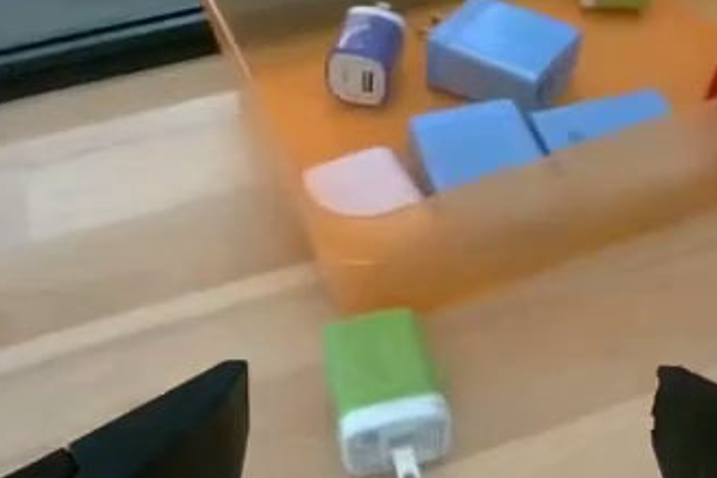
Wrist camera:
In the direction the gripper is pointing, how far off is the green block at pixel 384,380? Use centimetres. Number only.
8.6

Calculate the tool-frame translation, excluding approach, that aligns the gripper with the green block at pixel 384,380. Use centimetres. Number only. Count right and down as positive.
(-1.0, 4.5)

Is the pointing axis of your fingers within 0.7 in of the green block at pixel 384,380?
No

